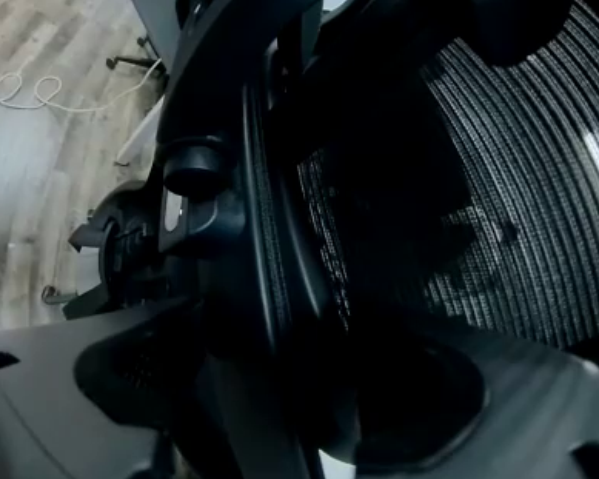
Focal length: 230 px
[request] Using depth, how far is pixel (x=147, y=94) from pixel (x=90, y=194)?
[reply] roughly 743 millimeters
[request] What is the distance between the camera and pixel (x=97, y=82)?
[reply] Roughly 778 millimeters from the viewpoint.
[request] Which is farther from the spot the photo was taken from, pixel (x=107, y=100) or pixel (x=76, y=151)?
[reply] Farther: pixel (x=107, y=100)
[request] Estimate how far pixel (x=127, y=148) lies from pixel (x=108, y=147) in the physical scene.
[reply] I get 160 millimeters.
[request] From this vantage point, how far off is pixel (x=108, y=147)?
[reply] Approximately 844 millimeters.
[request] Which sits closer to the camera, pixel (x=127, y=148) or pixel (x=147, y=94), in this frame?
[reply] It's pixel (x=127, y=148).
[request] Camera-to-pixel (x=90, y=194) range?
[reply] 766 millimeters, roughly.
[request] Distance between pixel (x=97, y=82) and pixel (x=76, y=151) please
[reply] Approximately 451 millimeters.
